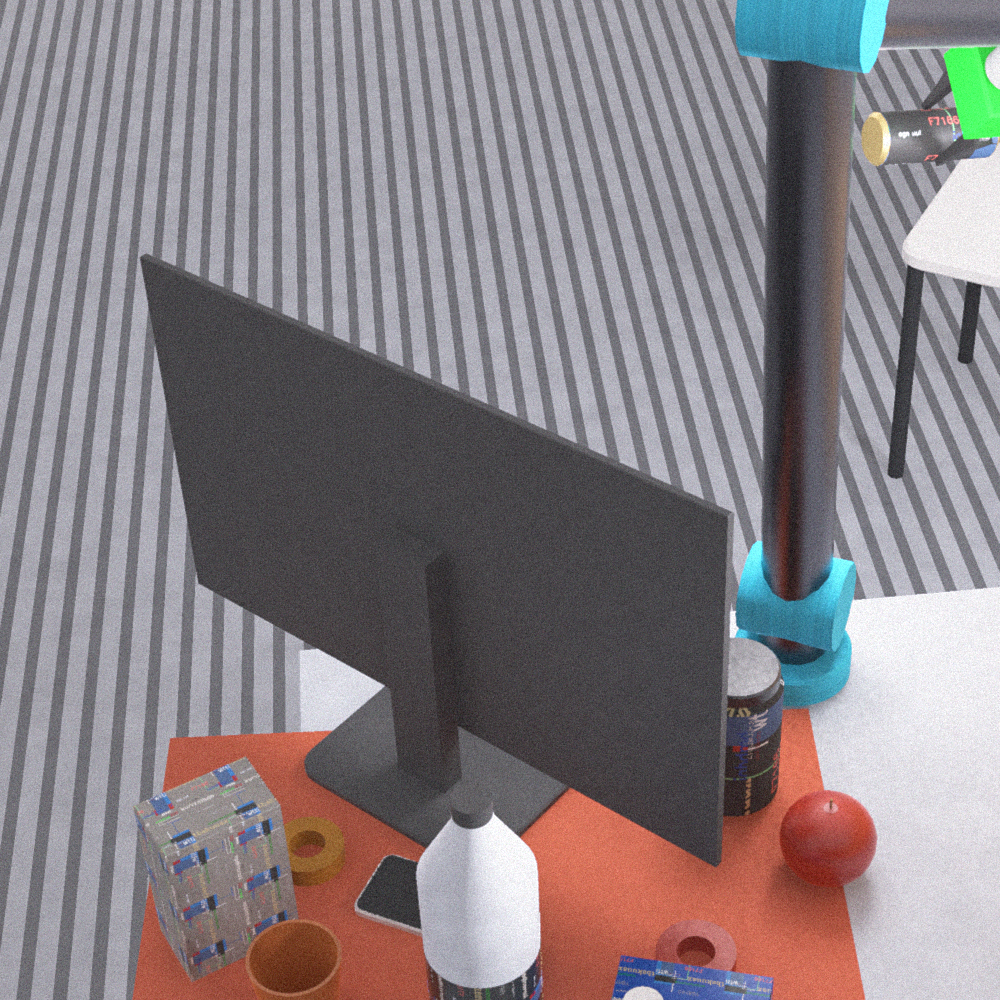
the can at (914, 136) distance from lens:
2.0 metres
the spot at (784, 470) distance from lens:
1.8 metres
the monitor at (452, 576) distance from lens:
1.7 metres
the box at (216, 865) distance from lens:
1.7 metres
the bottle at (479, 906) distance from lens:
1.5 metres
